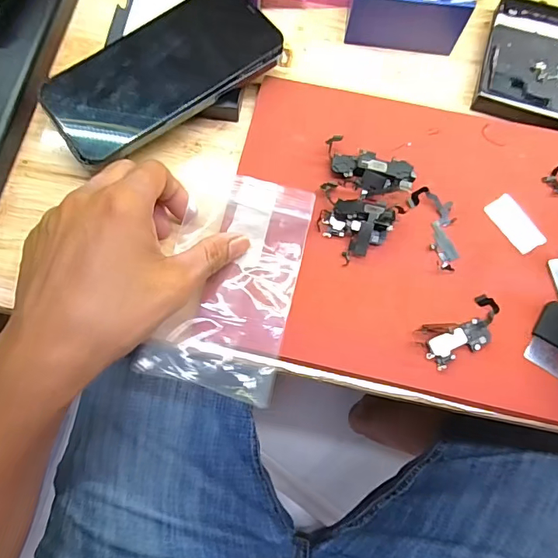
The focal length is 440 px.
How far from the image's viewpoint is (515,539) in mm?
370

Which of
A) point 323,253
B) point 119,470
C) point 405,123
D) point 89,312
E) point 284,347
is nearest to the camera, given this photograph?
point 89,312

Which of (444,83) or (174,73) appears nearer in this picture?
(174,73)

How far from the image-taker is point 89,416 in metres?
0.369

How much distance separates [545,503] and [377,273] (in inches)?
10.36

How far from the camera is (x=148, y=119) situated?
0.285 meters

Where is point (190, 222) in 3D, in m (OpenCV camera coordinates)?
(-0.058, -0.037, 0.287)

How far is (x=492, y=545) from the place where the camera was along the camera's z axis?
0.374 meters

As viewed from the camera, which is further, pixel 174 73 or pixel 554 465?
pixel 554 465

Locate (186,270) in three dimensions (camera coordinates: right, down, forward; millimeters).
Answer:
(-51, -5, 241)

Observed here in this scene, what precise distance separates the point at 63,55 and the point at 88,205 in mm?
182

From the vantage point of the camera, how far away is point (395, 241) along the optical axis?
289 millimetres

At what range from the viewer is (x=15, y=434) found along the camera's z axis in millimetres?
200

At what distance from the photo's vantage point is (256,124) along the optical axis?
0.309 metres

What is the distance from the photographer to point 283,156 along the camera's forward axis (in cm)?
30.1

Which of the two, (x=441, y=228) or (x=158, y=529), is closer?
(x=441, y=228)

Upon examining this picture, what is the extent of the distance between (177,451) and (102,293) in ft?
0.691

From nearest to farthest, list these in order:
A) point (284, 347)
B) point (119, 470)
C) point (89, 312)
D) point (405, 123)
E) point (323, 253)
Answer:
point (89, 312) → point (284, 347) → point (323, 253) → point (405, 123) → point (119, 470)

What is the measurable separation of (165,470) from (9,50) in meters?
0.334

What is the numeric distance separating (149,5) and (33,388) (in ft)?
0.974

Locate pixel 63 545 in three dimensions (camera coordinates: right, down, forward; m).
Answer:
(-0.178, 0.219, 0.357)

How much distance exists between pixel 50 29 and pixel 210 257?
0.219m

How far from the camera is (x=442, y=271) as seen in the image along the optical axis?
0.286 metres
